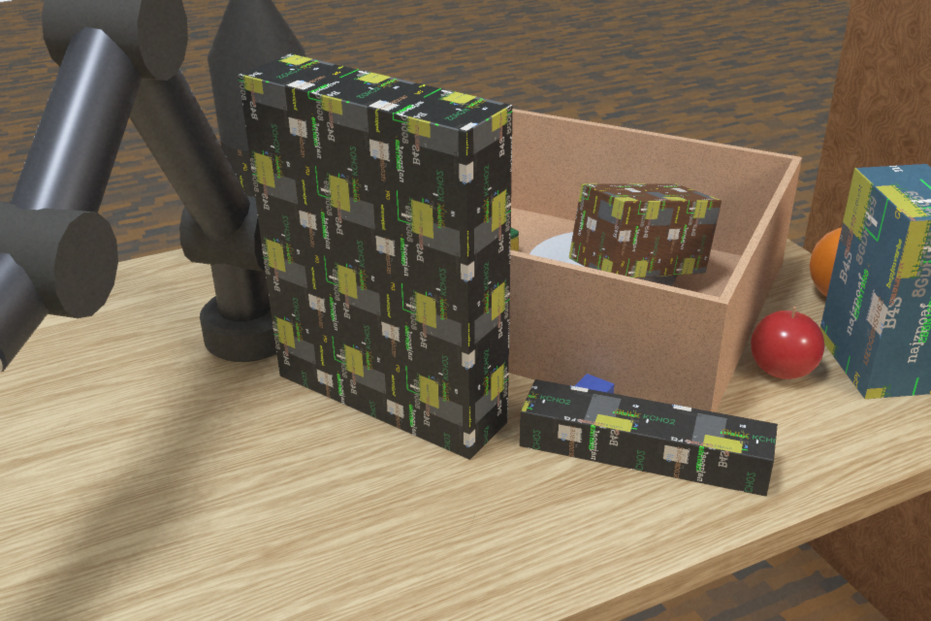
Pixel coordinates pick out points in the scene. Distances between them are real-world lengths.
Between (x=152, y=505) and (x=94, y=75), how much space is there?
0.32 metres

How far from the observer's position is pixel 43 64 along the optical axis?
3.93 metres

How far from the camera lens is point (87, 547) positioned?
28.01 inches

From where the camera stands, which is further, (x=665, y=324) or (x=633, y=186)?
(x=633, y=186)

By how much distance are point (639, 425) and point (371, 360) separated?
0.712ft

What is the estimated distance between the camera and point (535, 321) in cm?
84.2

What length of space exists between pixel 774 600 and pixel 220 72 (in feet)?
4.06

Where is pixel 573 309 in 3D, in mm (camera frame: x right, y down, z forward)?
(89, -1, 818)

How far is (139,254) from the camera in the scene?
2.62 meters

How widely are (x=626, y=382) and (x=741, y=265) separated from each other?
0.440ft

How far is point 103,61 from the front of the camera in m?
0.63

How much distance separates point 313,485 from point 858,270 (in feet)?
1.59

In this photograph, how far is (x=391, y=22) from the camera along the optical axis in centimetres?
435.2

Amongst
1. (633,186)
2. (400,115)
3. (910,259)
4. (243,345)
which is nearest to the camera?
(400,115)

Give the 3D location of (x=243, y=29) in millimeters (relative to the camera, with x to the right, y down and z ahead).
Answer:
(-194, -246, 873)

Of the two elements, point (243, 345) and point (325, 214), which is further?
point (243, 345)

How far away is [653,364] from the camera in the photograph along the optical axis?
31.88 inches

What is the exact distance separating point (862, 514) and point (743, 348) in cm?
19.5

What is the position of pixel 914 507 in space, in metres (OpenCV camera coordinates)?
(0.665, 0.292, 1.473)

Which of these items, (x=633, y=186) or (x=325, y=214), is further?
(x=633, y=186)

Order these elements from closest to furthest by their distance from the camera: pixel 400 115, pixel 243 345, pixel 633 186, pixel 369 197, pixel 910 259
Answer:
pixel 400 115
pixel 369 197
pixel 910 259
pixel 243 345
pixel 633 186

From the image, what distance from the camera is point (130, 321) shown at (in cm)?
96.2

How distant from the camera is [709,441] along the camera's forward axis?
2.448 feet
